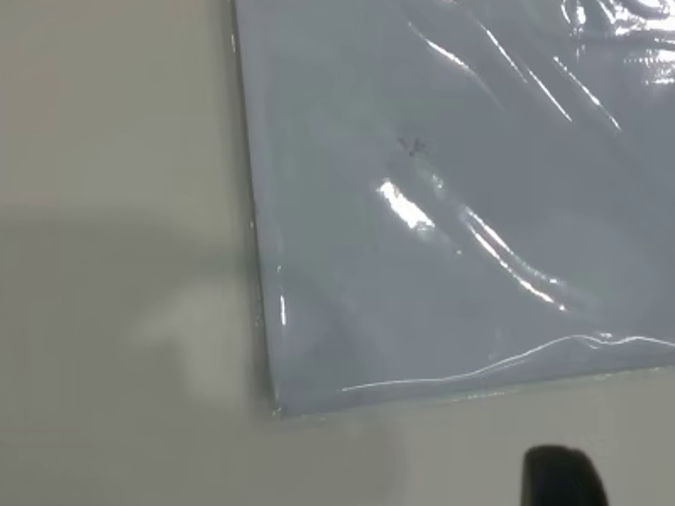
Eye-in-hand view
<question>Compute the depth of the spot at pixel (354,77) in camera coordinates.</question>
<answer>~344 mm</answer>
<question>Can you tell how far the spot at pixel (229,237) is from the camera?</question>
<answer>~332 mm</answer>
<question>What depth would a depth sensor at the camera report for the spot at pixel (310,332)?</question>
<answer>~336 mm</answer>
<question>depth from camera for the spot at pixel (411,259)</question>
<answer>~346 mm</answer>
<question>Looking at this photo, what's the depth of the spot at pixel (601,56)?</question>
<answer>~365 mm</answer>
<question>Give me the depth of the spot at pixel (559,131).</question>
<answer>~360 mm</answer>
